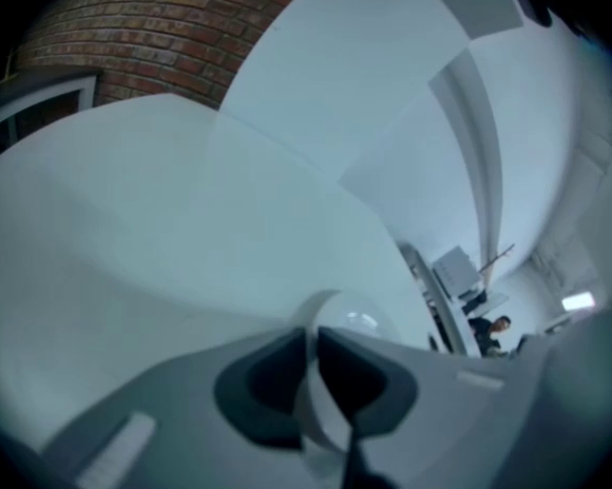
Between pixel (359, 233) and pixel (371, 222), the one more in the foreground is pixel (359, 233).
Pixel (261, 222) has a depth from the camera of 16.5 centimetres.
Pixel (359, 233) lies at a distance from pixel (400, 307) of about 17.0 centimetres.
